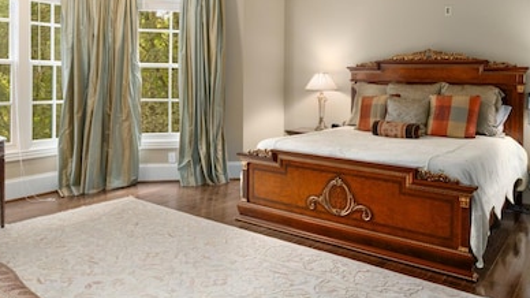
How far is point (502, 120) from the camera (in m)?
4.275
